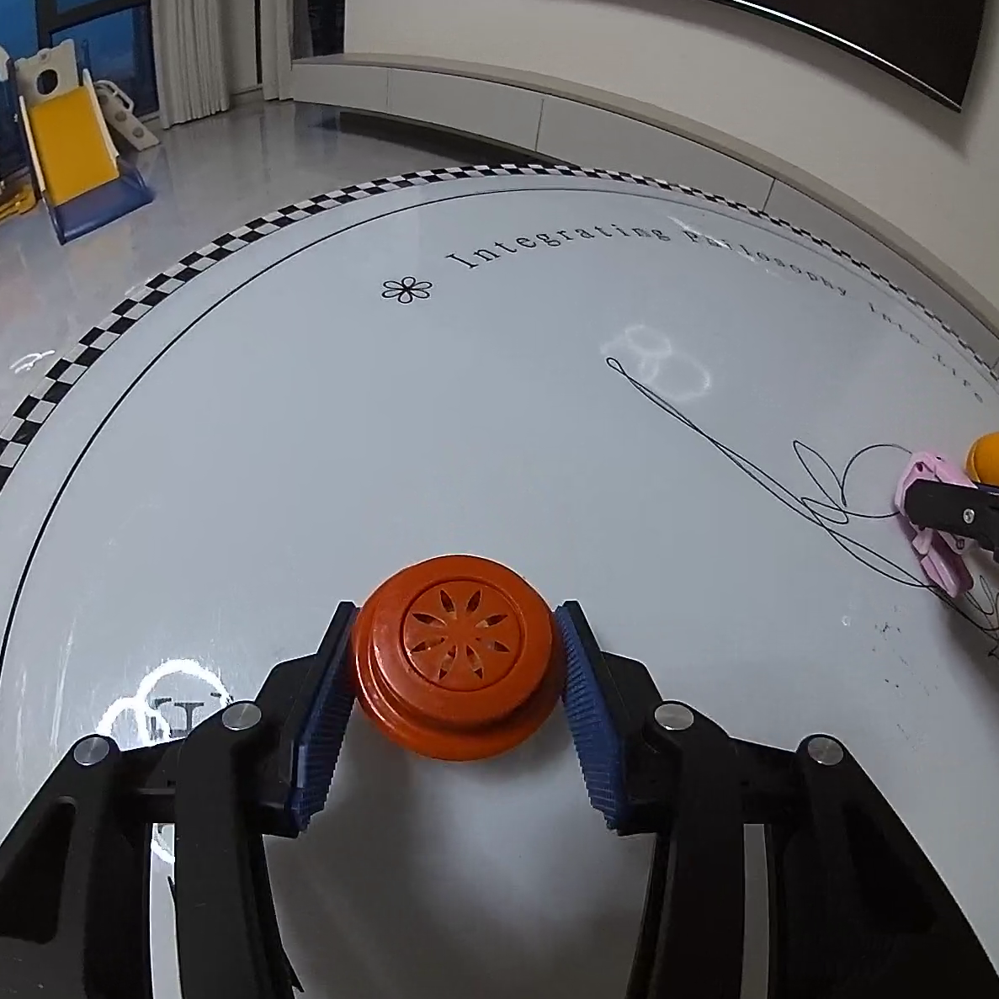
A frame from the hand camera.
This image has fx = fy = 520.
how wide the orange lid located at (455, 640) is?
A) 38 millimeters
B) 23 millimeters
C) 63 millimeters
A
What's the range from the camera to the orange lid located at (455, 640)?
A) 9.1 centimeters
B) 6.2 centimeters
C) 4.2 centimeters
A
